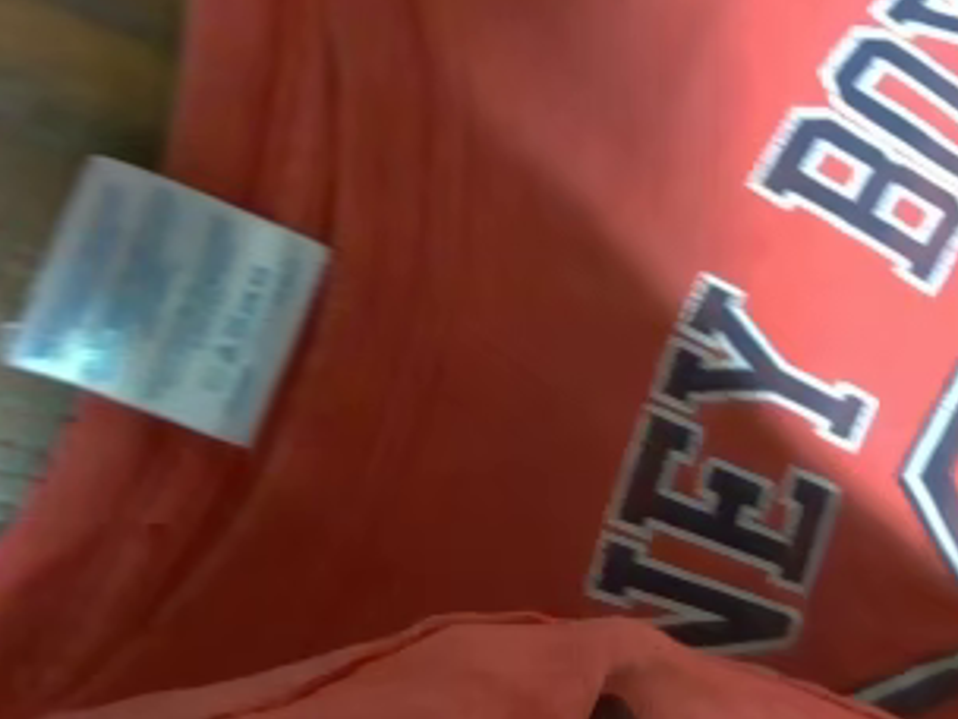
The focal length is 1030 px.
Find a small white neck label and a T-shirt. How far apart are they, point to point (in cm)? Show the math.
Small white neck label: pixel (168, 301), depth ≈ 14.9 cm
T-shirt: pixel (934, 335), depth ≈ 20.0 cm
Offset across the image ≈ 13.0 cm
Depth offset = 20.0 − 14.9 = 5.1 cm
Straight-line distance = √(offset across the image² + depth offset²) = √(13.0² + 5.1²) = 14.0 cm
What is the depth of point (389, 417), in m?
0.164
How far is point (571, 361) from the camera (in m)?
0.174
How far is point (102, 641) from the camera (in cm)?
14.8
